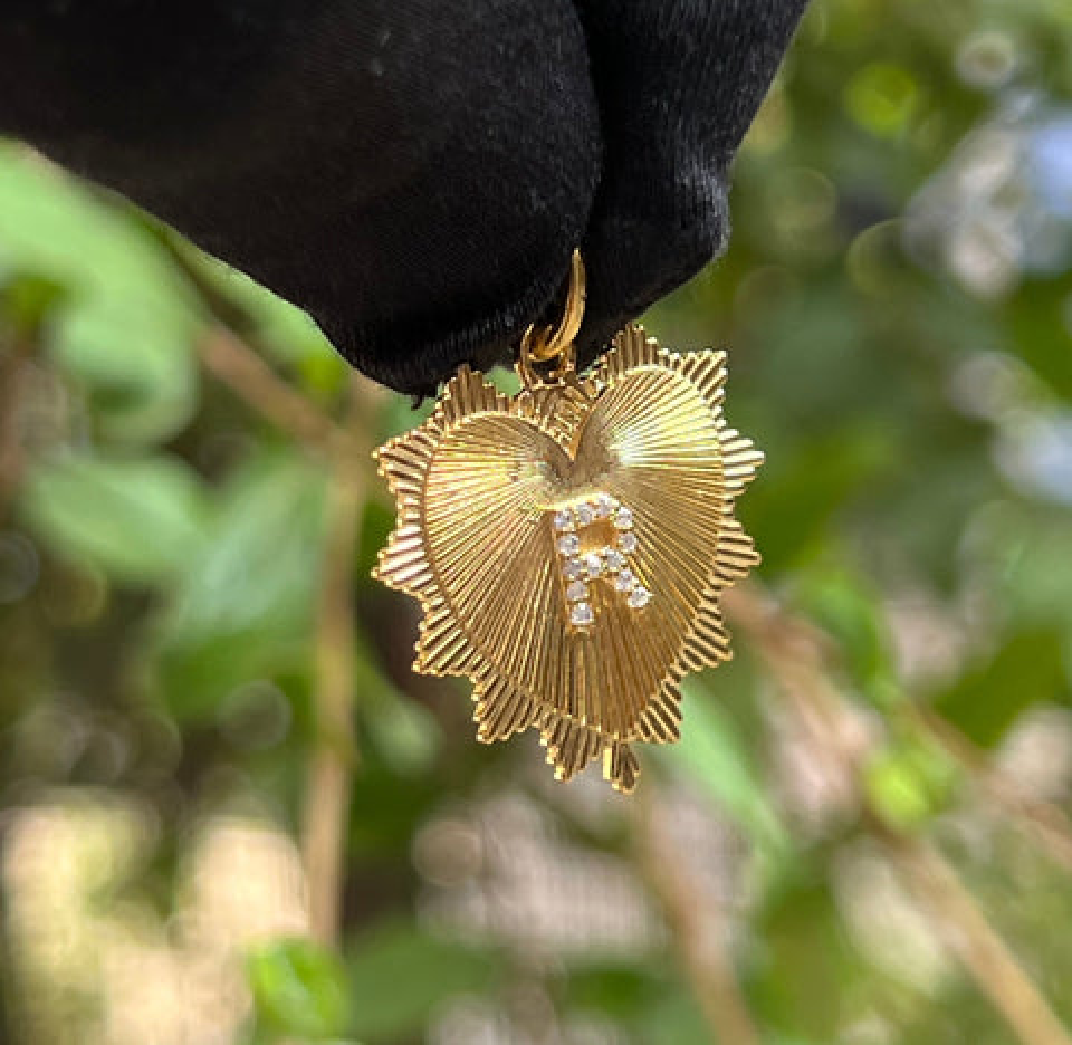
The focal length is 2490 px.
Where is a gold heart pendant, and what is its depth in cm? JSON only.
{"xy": [575, 545], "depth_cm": 14.4}
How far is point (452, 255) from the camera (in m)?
0.129
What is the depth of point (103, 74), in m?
0.115
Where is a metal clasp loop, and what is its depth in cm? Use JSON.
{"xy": [559, 336], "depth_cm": 14.0}
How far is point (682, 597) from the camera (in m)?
0.149
